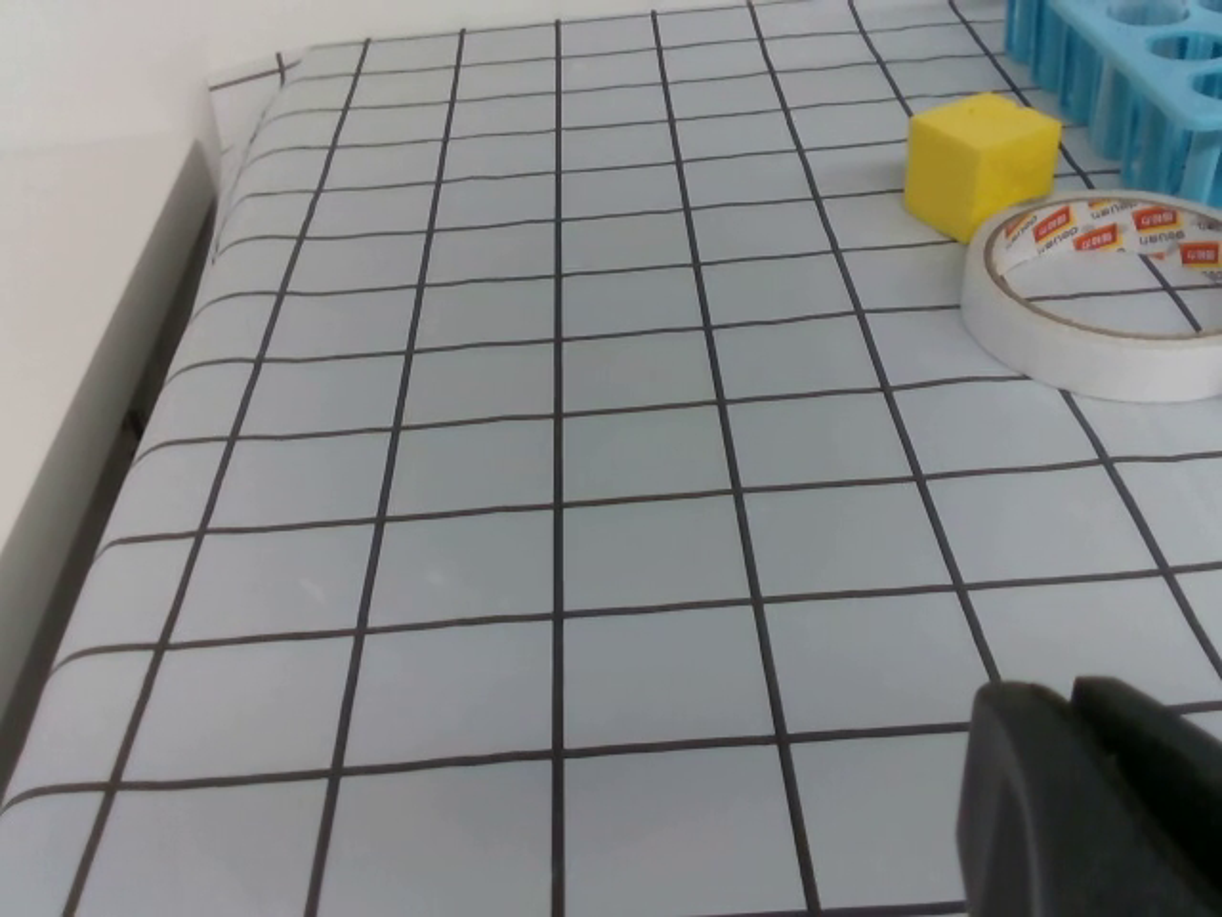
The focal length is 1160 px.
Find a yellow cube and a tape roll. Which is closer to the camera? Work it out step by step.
Yellow cube: pixel (982, 151), depth ~ 40.1 cm
Tape roll: pixel (1062, 352), depth ~ 35.2 cm
Comparison: 35.2 < 40.1
Closer: tape roll
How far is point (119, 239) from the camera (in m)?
0.58
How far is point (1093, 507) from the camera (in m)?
0.32
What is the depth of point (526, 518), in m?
0.33
